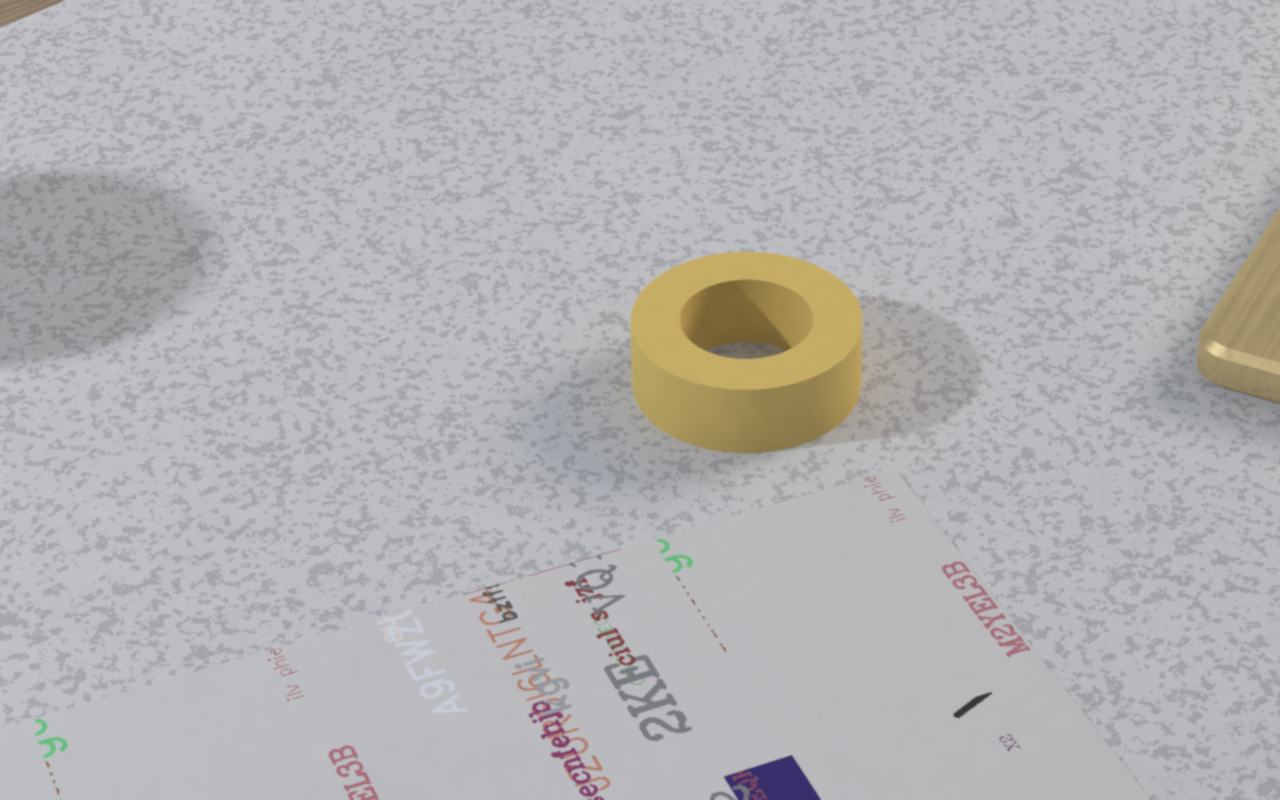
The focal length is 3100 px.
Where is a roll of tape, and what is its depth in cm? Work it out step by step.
Position in the image: (746, 388)
Edge pixels: (631, 352), (861, 352)
Size in the image = 861 - 631 = 230 px
Actual size ≈ 5.4 cm
Depth = focal length · actual size / size in the image = 3100 · 5.4 / 230 = 72.8 cm
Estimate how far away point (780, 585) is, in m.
0.692
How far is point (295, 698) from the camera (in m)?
0.667
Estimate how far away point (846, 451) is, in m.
0.730
